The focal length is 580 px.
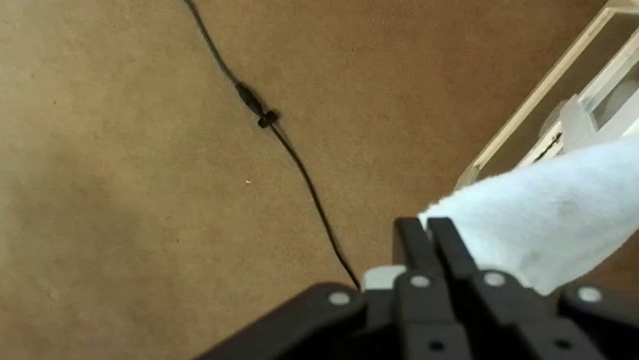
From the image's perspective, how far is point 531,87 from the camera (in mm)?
1246

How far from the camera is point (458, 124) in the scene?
1329 millimetres

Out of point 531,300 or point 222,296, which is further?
point 222,296

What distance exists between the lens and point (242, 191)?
1.58 metres

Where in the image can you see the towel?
(564, 201)

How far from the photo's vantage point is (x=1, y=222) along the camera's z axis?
193.8 cm

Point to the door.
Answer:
(593,62)

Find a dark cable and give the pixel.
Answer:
(193,7)

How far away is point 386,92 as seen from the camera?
136.9 cm

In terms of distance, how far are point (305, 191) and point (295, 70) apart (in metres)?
0.31

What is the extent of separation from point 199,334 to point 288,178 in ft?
1.97

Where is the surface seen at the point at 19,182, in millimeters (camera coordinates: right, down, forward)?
(-957, 9, 1864)

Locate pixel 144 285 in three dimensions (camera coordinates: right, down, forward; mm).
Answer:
(-537, 325, 1790)

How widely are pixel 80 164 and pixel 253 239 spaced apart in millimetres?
595

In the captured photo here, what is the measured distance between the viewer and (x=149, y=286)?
70.19 inches

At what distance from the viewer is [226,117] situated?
1.54 metres

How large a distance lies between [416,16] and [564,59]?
1.137 ft

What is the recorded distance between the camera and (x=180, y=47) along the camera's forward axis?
1.53 metres

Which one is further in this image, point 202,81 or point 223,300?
point 223,300

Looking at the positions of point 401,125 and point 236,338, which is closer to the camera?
point 236,338
